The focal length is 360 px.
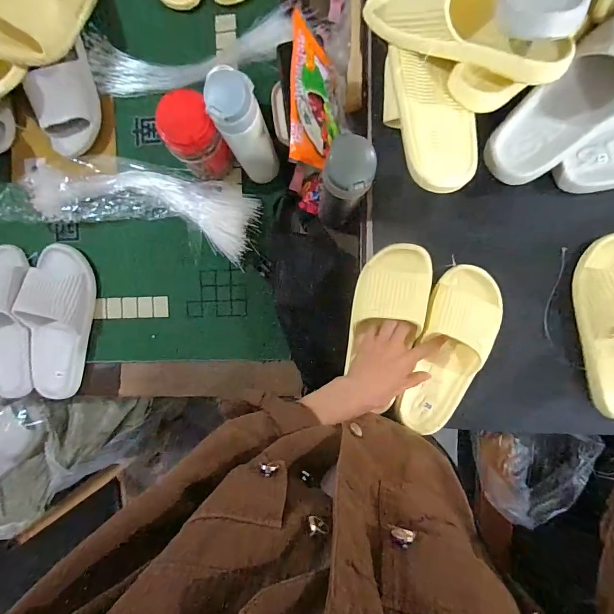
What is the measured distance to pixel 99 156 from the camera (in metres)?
0.724

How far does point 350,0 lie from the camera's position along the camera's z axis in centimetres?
67.3

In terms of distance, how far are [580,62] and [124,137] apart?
75.3 cm

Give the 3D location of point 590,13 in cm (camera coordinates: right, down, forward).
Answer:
(36.0, -37.0, 48.9)

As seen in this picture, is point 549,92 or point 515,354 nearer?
point 549,92

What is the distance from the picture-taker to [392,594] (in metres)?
0.207

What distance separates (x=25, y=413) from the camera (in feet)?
2.845

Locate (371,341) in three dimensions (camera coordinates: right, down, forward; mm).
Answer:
(87, 49, 490)

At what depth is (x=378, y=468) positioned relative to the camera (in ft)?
1.188

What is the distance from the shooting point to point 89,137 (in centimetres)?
72.6

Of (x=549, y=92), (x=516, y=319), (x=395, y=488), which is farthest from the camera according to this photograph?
(x=516, y=319)

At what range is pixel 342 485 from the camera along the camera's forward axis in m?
0.293

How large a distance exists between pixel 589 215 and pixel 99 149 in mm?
856

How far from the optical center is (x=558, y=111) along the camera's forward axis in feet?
1.637

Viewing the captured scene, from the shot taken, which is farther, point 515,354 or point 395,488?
point 515,354

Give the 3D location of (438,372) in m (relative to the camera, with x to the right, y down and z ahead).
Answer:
(0.192, 0.098, 0.527)

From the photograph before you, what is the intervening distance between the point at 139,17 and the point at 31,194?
0.402 m

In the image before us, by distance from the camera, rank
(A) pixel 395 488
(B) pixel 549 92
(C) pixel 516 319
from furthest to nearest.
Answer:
1. (C) pixel 516 319
2. (B) pixel 549 92
3. (A) pixel 395 488

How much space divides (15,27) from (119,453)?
3.035 ft

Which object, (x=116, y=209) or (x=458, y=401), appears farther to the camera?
(x=116, y=209)

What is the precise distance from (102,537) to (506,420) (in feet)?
2.286

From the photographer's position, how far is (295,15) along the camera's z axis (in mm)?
477

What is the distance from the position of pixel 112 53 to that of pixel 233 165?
34.6 centimetres
